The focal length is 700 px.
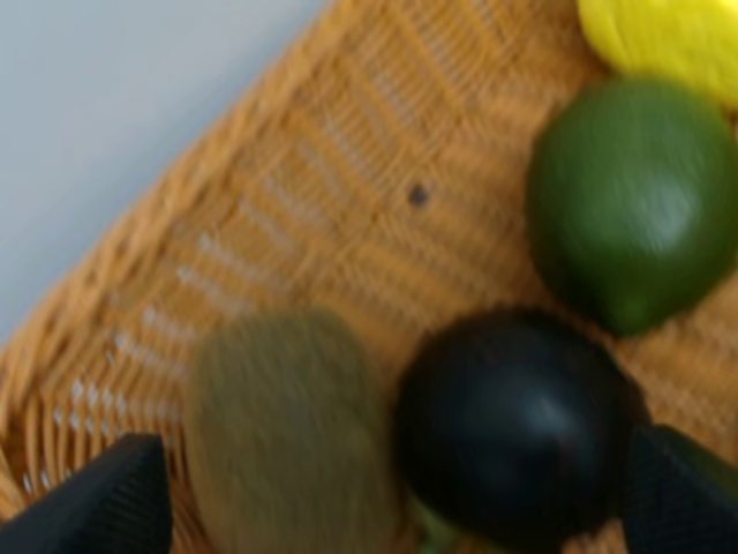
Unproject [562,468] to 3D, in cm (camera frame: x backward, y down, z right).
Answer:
(-14.2, 3.9, 3.9)

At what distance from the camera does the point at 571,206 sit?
6.46 inches

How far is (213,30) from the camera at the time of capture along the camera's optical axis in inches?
8.74

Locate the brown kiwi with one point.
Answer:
(287, 446)

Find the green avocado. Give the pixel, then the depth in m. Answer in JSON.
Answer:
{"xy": [630, 195], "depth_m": 0.159}

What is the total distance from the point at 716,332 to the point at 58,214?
0.20 metres

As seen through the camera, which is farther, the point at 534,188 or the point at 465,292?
the point at 465,292

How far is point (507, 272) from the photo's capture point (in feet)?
0.70

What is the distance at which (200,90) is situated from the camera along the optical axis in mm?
233

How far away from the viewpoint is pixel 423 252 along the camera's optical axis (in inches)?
8.64

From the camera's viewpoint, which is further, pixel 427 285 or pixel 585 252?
pixel 427 285

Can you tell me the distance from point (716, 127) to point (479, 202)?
0.07 m

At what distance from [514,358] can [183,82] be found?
14.4 centimetres

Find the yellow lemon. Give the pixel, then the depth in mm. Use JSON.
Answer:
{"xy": [663, 35], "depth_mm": 191}

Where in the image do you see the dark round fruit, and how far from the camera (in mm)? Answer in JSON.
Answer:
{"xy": [513, 426], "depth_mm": 143}

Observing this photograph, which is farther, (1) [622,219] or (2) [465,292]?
(2) [465,292]

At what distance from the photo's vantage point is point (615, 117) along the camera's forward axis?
0.546ft

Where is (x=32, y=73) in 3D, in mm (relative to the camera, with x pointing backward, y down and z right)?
(-192, -54, -91)

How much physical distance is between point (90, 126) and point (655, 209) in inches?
6.40

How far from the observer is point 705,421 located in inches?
7.42

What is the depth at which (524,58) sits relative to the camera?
23.5 cm
